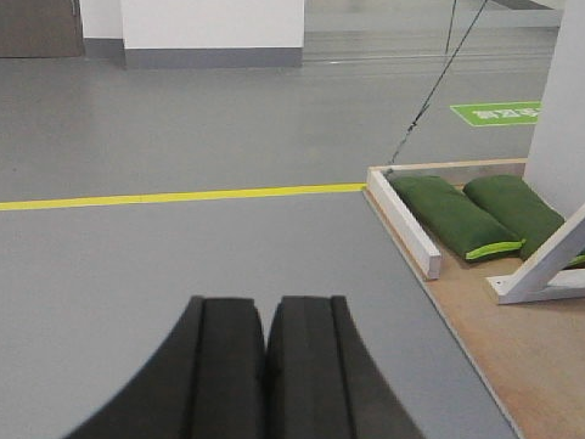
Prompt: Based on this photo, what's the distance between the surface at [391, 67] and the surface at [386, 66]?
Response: About 0.03 m

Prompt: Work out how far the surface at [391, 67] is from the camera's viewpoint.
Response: About 3.27 m

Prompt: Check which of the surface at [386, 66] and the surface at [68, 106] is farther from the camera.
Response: The surface at [386, 66]

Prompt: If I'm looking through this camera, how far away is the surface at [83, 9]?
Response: About 3.18 m

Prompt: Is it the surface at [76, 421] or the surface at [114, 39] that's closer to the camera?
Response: The surface at [76, 421]

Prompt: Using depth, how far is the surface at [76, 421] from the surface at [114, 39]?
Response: About 2.58 m

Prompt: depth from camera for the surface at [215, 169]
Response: About 2.17 m

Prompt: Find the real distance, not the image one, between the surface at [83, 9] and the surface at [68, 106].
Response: About 0.82 m

